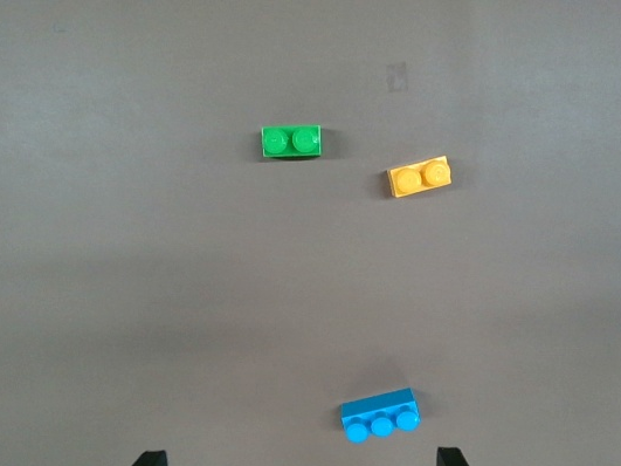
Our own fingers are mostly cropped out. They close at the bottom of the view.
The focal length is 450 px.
The yellow block, left of the hand or right of it? right
If I want the jaws centered on the yellow block vertically in the wrist view, how far up or down do I go (cm)? up: 14.8 cm
In this picture, the green brick is left of the gripper or right? left
